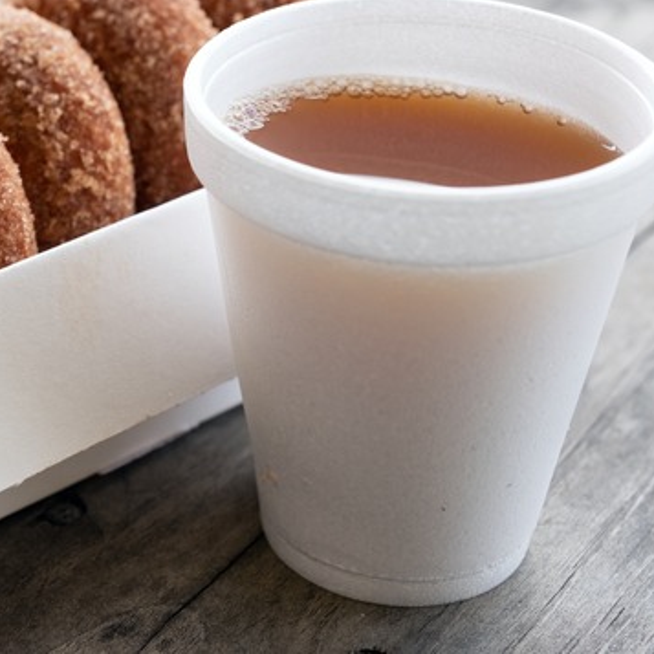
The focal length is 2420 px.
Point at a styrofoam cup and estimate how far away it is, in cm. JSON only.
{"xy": [416, 292], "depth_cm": 38.6}
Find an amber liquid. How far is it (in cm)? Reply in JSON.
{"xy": [420, 134], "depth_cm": 42.8}
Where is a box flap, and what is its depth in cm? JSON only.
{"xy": [54, 354], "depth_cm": 42.8}
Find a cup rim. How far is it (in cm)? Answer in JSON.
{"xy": [429, 191], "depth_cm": 37.6}
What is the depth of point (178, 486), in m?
0.46
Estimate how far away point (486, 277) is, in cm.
38.4
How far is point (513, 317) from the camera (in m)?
0.39
